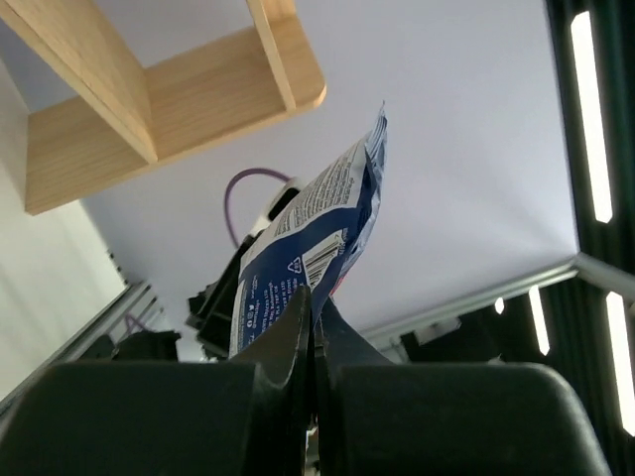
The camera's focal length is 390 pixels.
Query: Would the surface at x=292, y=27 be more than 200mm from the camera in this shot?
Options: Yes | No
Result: Yes
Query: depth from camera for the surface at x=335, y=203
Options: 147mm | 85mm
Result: 147mm
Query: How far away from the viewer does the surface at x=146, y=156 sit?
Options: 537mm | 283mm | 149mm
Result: 537mm
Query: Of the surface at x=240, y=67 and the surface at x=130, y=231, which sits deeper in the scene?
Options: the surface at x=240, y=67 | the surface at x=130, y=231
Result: the surface at x=130, y=231
